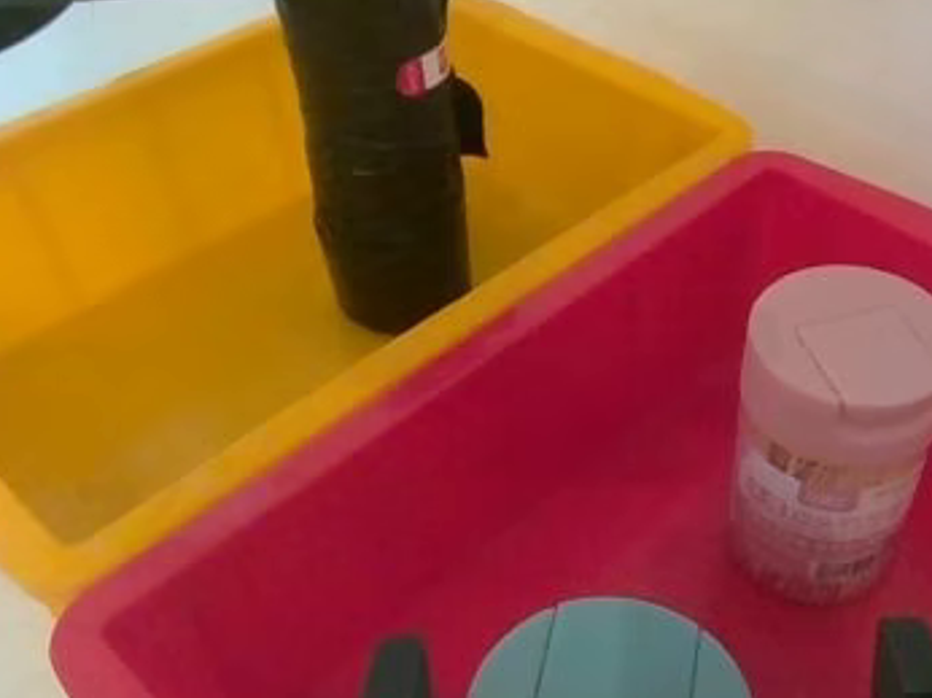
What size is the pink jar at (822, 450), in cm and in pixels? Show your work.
Physical span ≈ 8.9 cm
Endpoints: (782, 594), (874, 271)
Apparent span = √((874 - 782)² + (594 - 271)²) = 336 px
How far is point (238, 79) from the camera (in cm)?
36.2
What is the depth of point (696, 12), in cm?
40.1
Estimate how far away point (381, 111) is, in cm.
29.7
